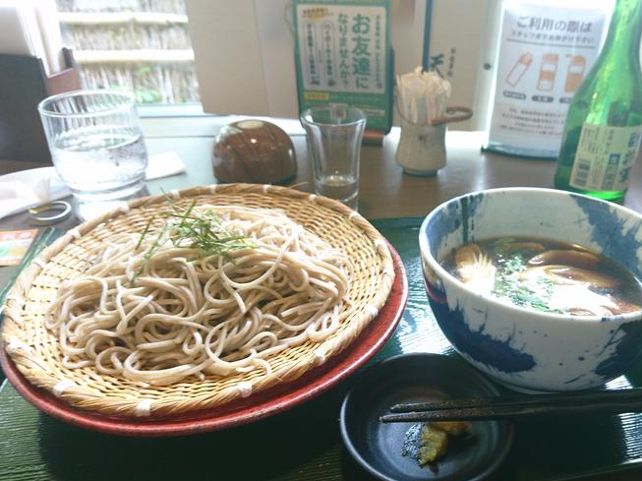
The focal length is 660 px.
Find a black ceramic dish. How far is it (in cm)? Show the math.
Location: (392, 436)
Endpoints: (347, 396), (504, 455)
Apparent size = √((504 - 347)² + (455 - 396)²) = 168 px
Actual size ≈ 8.8 cm
Depth = focal length × actual size / apparent size = 660 × 8.8 / 168 = 34.6 cm
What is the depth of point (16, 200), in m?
0.544
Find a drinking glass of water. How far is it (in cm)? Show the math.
Location: (95, 143)
Endpoints: (66, 92), (127, 196)
Apparent size = √((127 - 66)² + (196 - 92)²) = 121 px
Actual size ≈ 10.0 cm
Depth = focal length × actual size / apparent size = 660 × 10.0 / 121 = 54.5 cm
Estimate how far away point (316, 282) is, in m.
0.425
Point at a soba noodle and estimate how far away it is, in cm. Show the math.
Location: (200, 300)
Endpoints: (49, 327), (347, 270)
Apparent size = √((347 - 49)² + (327 - 270)²) = 303 px
Actual size ≈ 18.8 cm
Depth = focal length × actual size / apparent size = 660 × 18.8 / 303 = 41.0 cm
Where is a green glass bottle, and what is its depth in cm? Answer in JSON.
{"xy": [610, 102], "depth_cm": 57.0}
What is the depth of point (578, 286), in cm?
38.9
